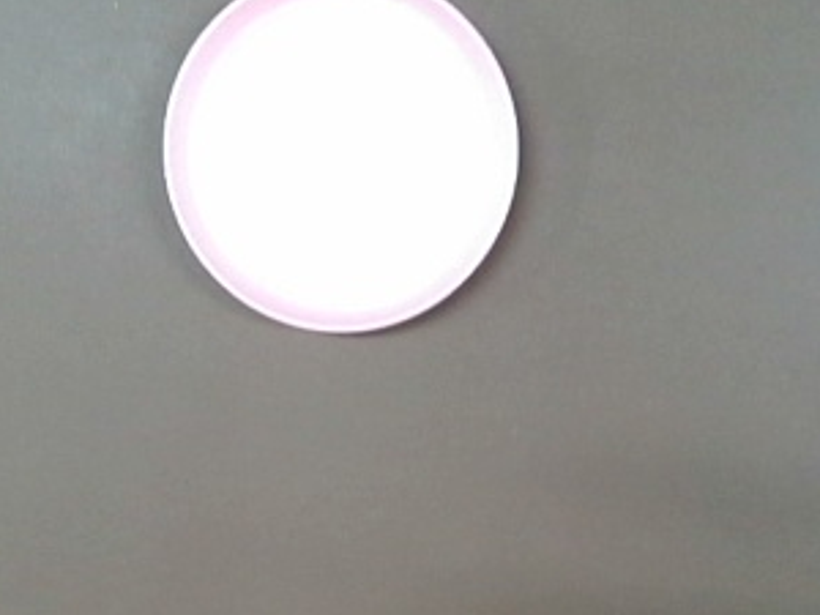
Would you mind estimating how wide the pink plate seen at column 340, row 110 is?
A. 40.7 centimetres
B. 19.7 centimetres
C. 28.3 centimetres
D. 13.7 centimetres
B
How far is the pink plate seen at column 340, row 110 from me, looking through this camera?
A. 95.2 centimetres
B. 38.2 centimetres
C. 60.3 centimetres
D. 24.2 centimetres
C
